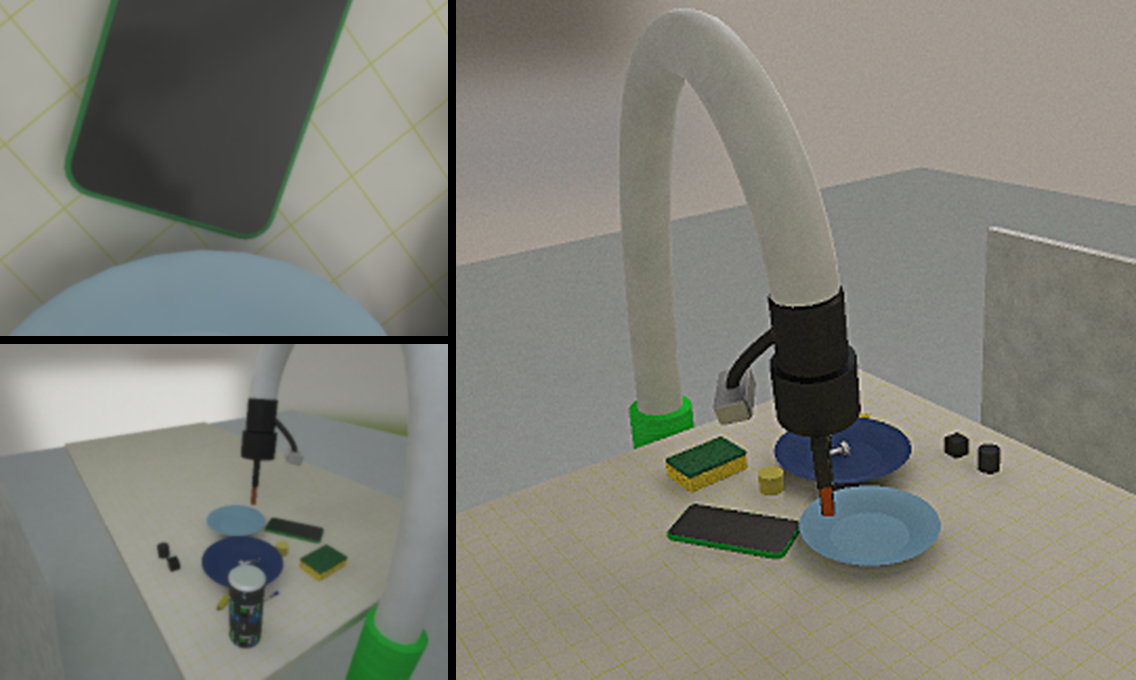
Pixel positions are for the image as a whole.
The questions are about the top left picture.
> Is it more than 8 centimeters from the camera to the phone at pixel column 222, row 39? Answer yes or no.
Yes.
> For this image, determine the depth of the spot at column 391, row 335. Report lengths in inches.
Around 7.9 inches.
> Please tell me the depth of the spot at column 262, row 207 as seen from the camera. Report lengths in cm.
Around 17.5 centimeters.
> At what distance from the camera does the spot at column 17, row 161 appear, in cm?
Around 16.8 centimeters.
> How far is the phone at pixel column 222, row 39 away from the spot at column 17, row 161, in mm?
Around 73 millimeters.
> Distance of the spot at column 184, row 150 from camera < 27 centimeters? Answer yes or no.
Yes.
